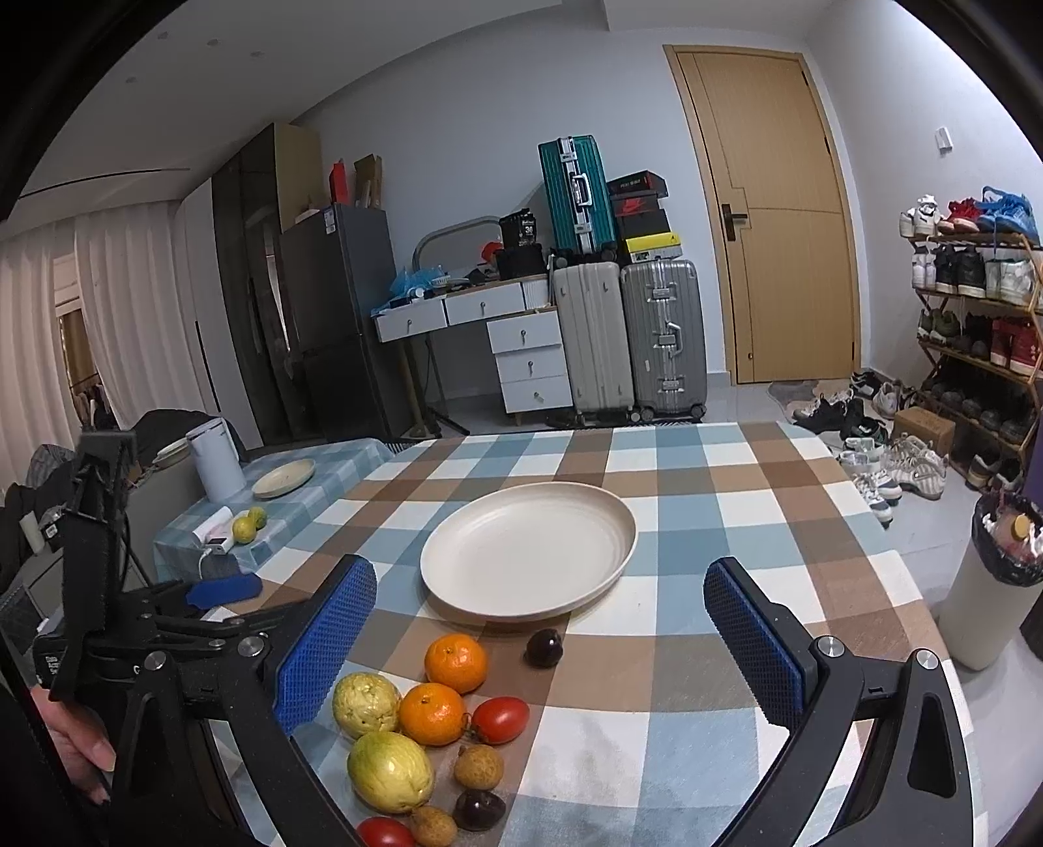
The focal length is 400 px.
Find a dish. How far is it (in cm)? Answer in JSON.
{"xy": [534, 551], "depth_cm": 38.0}
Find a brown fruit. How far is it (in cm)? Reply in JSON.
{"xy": [480, 765], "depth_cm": 16.6}
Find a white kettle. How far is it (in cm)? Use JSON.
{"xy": [212, 442], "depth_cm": 91.7}
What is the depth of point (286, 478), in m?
0.947
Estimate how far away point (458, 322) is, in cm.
202.8
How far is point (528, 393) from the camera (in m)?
2.136
